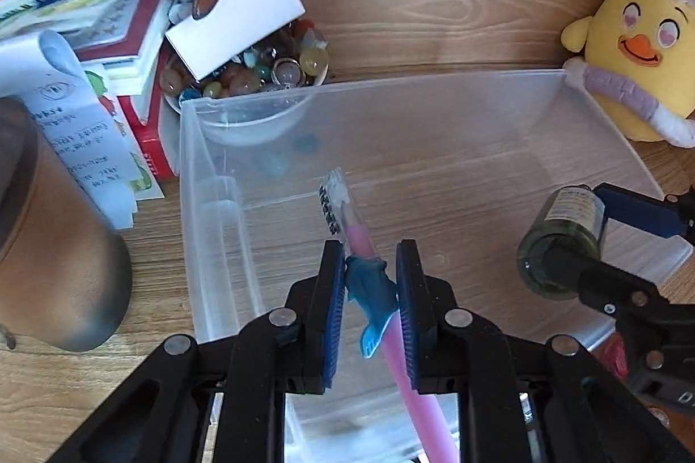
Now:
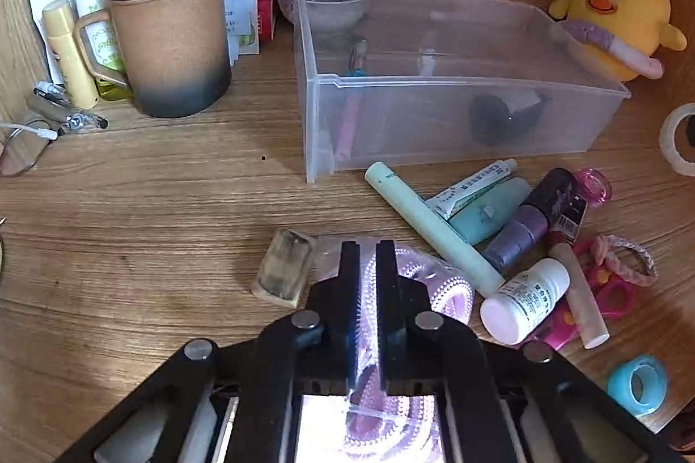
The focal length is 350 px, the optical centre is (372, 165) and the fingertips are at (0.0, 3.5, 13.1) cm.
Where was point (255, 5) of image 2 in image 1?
[134, 143]
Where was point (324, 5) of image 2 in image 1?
[240, 124]
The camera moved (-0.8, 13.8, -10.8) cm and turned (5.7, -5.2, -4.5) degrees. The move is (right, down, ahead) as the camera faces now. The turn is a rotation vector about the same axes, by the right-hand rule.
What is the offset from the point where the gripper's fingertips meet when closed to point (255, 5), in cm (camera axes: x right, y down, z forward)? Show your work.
In image 1: (134, 143)
Lens distortion: too large to triangulate
Depth by eye ~ 27.8 cm
Right of the camera ~ -10.5 cm
Down from the camera ~ -14.3 cm
Offset = (right, down, depth) - fingertips = (-10.5, -14.3, 27.8) - (0.0, 3.5, 13.1) = (-10.5, -17.8, 14.7) cm
Between the fingers? no
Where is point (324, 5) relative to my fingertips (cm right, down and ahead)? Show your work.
In image 1: (240, 124)
Lens distortion: too large to triangulate
Depth by eye ~ 29.3 cm
Right of the camera ~ -4.4 cm
Down from the camera ~ -14.6 cm
Offset = (right, down, depth) - fingertips = (-4.4, -14.6, 29.3) - (0.0, 3.5, 13.1) = (-4.4, -18.1, 16.2) cm
Between the fingers? no
